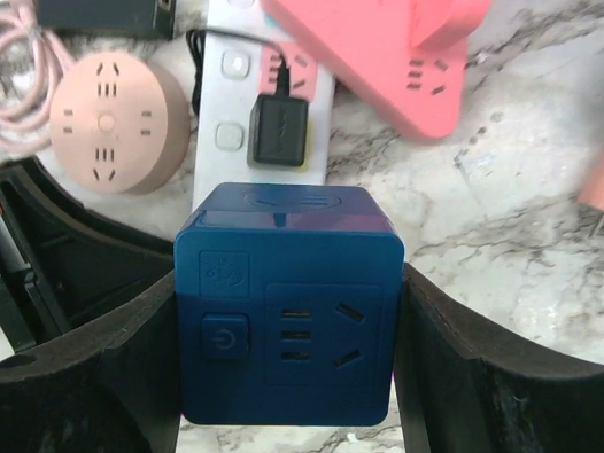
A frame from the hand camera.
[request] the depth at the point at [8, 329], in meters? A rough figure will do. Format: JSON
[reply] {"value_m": 0.22}
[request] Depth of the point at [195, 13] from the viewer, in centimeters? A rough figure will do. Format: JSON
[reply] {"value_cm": 32}
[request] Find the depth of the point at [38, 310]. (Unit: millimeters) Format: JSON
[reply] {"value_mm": 218}
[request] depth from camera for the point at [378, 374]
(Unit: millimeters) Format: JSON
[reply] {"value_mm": 122}
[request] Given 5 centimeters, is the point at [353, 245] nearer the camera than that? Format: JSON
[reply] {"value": false}
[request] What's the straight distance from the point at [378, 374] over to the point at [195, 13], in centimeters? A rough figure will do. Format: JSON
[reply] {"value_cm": 29}
